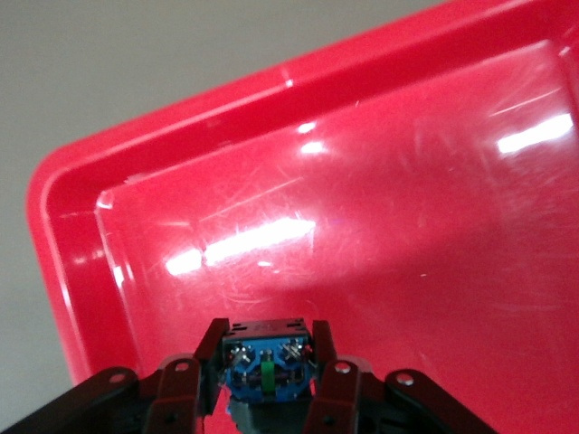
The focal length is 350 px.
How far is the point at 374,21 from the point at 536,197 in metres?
0.133

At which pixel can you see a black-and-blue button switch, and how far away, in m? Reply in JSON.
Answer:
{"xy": [268, 369], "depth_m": 0.130}

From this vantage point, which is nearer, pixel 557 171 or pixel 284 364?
pixel 284 364

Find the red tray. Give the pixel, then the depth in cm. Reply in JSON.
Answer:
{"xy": [381, 207], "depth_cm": 20.0}

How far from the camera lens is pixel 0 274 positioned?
0.797 feet

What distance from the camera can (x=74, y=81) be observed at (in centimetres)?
23.0

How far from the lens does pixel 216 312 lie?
8.56 inches

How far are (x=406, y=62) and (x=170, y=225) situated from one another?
16.5 centimetres

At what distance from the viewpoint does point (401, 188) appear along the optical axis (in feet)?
0.649

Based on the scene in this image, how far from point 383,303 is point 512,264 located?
0.073 m

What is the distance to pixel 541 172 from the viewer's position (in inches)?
7.33

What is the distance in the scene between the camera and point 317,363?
125 mm

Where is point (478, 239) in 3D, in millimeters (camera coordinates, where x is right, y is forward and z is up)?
(102, 192, -10)

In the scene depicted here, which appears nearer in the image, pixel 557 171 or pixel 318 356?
pixel 318 356

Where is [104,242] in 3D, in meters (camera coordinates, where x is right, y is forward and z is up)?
(-0.122, 0.227, -0.014)

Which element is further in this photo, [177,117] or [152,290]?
[152,290]

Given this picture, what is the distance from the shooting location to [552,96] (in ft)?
0.604

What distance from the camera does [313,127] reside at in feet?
0.671

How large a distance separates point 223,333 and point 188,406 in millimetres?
57
